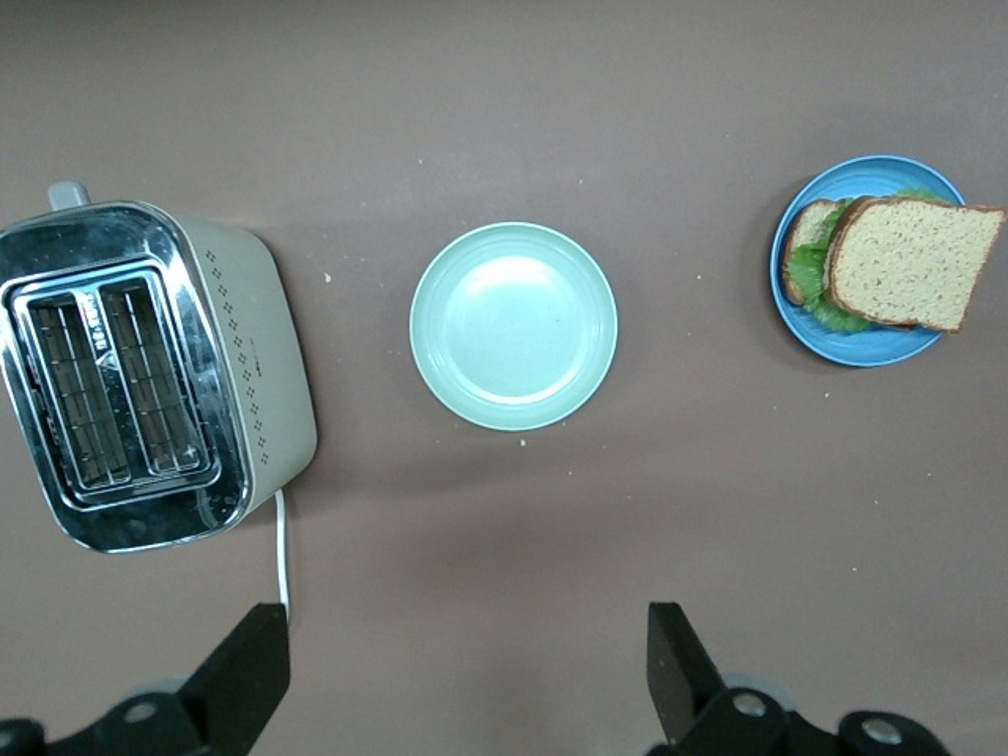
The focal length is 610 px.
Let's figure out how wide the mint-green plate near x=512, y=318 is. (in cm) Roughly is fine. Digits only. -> 20
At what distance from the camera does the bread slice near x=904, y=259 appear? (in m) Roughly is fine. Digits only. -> 0.54
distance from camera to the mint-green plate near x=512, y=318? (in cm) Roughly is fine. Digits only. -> 60
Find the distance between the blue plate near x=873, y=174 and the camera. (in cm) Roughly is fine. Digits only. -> 58
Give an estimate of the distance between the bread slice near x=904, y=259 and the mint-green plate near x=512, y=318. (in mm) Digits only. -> 356
